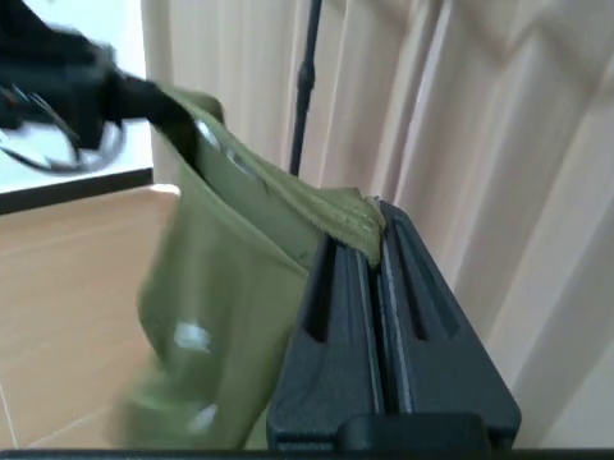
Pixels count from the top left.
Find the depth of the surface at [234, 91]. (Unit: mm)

Maybe 1290 mm.

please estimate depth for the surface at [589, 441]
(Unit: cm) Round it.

The camera is 72 cm from the surface at [589, 441].

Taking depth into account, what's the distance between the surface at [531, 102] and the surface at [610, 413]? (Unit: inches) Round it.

Best guess: 22 in.

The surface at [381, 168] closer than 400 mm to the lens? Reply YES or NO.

NO.

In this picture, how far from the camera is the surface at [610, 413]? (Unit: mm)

Estimated at 675 mm.

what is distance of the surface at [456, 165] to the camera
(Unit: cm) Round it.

Approximately 78 cm.

